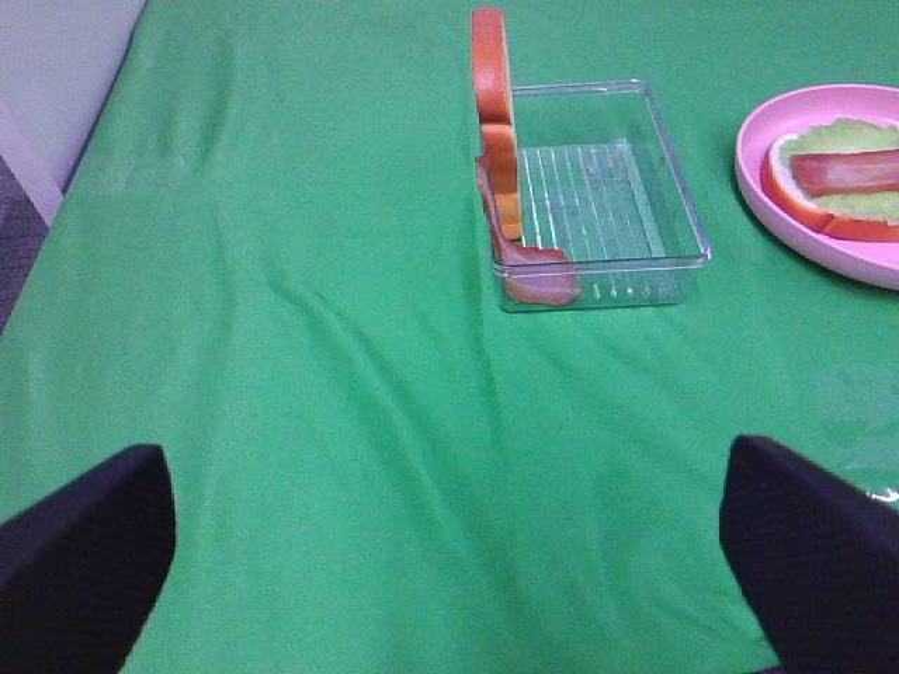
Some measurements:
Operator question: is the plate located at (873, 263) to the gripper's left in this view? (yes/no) no
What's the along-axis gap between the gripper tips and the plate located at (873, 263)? 30.9 centimeters
